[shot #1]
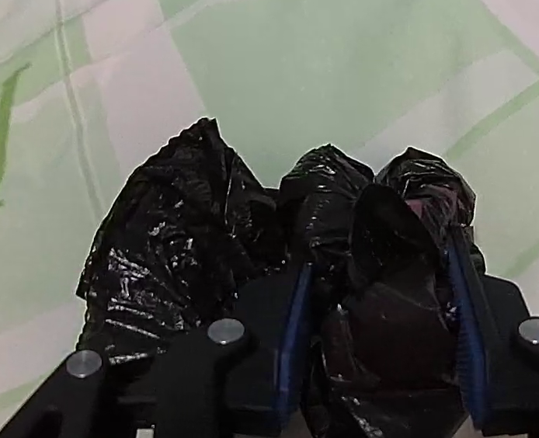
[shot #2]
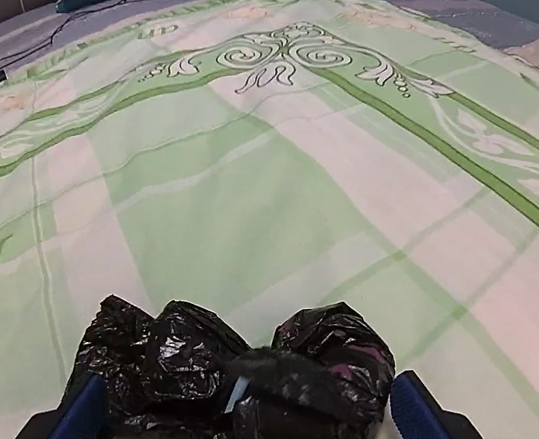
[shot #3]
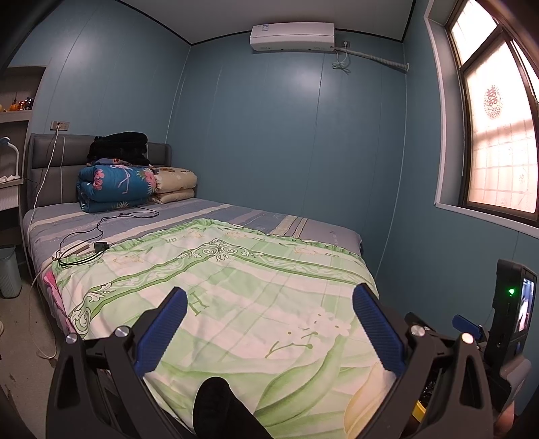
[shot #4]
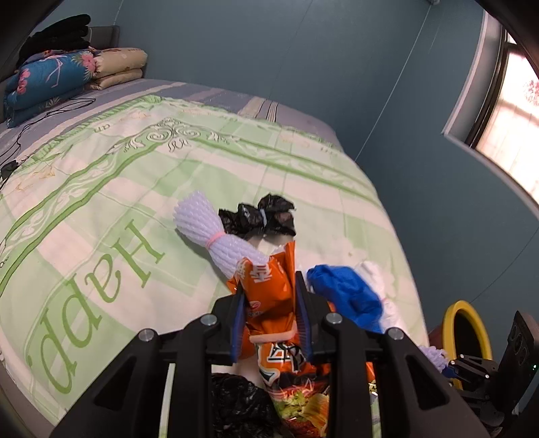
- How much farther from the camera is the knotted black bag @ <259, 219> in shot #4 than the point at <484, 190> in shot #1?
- 144mm
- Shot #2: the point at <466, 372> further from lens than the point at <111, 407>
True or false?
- True
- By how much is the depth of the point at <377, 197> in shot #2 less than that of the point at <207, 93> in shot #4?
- 867mm
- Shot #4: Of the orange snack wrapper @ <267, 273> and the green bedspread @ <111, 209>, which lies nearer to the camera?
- The orange snack wrapper
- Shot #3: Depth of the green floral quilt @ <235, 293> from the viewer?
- 543mm
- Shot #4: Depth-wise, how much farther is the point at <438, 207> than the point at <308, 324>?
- 579mm
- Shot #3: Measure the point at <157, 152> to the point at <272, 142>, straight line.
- 1413mm
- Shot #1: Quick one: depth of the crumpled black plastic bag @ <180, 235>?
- 116mm
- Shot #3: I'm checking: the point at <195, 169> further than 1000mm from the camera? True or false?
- True
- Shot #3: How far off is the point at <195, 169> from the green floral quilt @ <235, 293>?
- 2033mm
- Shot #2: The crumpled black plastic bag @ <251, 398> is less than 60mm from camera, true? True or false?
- False
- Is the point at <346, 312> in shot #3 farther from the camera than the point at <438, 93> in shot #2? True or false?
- True
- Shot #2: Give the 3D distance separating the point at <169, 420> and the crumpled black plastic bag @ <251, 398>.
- 36mm
